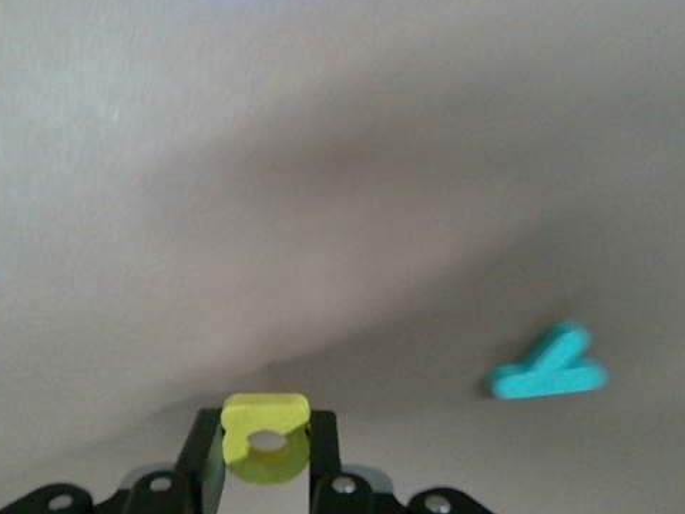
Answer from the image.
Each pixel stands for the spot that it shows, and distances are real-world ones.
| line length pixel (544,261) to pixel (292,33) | 4 in |
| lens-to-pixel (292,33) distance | 6 in |
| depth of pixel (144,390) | 7 in |
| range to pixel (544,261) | 7 in |
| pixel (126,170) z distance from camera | 6 in |
